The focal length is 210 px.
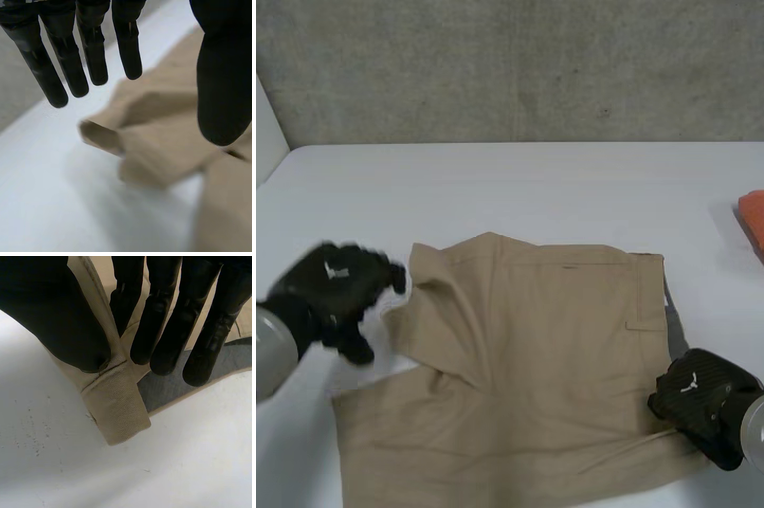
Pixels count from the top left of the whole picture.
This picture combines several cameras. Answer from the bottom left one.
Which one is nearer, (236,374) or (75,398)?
(75,398)

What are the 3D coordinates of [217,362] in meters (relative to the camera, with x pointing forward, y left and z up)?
(0.220, -0.099, 0.021)

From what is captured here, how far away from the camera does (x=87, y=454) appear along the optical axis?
6.12 inches

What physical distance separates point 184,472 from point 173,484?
0.01 meters

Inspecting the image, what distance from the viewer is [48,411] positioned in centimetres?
15.3

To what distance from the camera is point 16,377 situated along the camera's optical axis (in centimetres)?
15.1

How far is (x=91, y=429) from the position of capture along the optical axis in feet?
0.53

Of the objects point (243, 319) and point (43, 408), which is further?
point (243, 319)

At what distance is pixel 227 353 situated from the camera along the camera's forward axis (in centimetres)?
23.0

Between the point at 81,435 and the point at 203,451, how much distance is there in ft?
0.37

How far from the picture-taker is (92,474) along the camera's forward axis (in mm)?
153

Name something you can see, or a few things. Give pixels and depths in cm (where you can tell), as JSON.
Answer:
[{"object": "white table", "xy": [203, 466], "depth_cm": 18.6}, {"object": "ribbed waistband", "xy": [118, 408]}]

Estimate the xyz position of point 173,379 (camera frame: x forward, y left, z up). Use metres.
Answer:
(0.192, -0.044, 0.002)

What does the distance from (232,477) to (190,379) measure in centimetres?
14.0

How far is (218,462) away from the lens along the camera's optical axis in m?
0.19

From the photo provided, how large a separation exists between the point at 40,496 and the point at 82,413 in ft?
0.20

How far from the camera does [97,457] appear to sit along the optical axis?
0.16 m

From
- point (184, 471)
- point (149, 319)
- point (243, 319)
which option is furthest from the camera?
point (243, 319)
